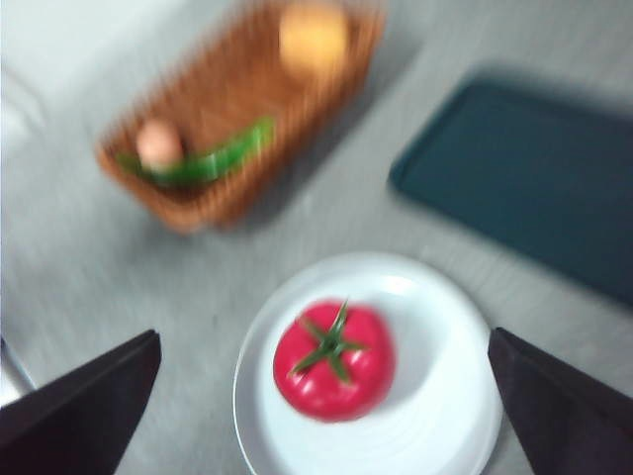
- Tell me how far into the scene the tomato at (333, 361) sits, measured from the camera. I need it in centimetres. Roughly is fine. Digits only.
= 27
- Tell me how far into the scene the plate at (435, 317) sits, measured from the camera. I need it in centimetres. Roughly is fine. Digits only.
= 32
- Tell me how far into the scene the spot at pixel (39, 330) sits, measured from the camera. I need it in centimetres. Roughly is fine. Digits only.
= 45
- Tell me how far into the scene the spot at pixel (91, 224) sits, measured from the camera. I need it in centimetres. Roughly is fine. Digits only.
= 50
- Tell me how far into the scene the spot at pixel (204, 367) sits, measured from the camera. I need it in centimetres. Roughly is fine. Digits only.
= 37
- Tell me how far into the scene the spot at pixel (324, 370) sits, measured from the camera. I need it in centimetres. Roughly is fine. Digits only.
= 27
